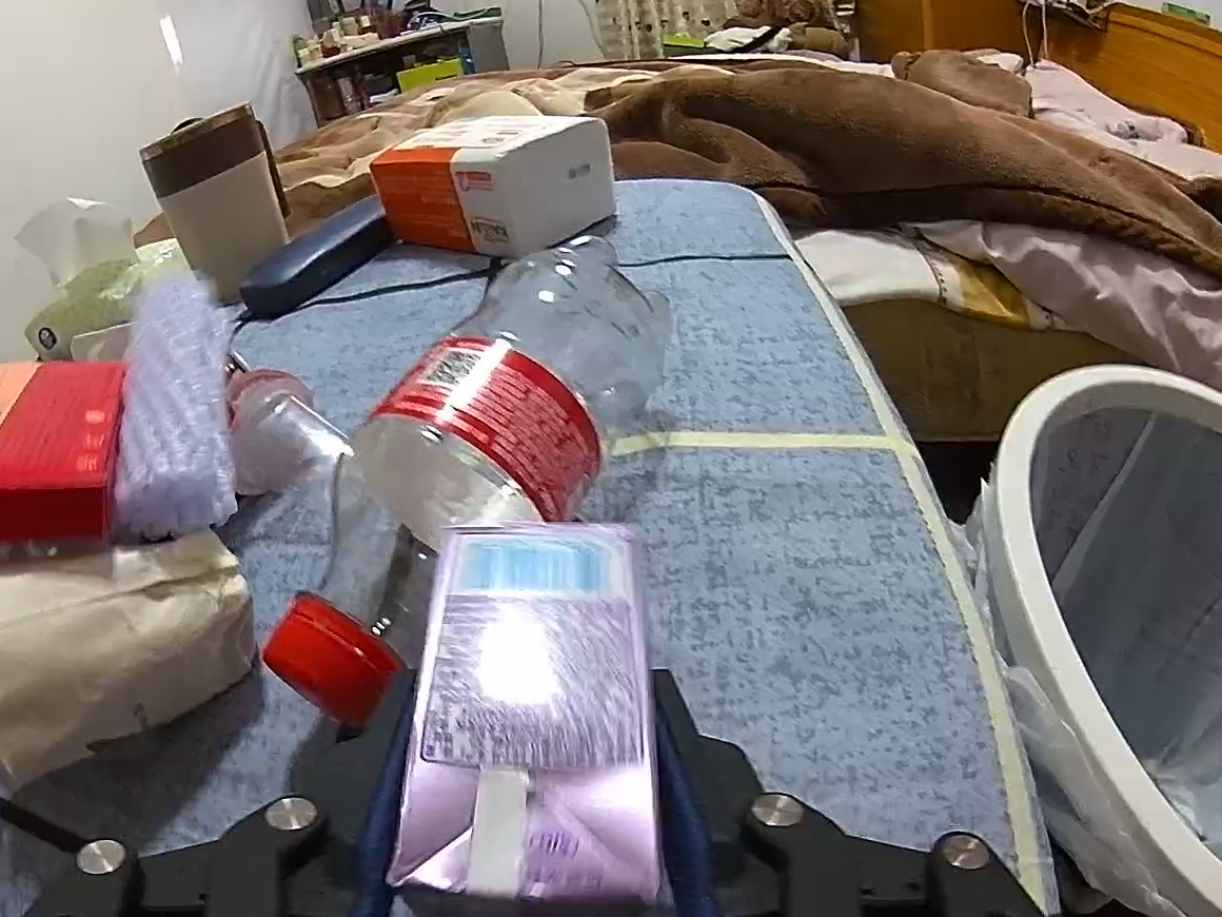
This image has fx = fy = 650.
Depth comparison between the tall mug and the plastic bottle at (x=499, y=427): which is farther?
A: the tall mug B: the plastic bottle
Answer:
A
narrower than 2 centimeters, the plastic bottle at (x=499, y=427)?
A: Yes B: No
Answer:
B
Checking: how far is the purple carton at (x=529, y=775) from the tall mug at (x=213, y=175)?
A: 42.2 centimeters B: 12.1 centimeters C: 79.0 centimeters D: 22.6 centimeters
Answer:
A
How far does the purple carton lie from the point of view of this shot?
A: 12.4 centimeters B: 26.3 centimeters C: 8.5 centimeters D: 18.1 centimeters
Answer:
C
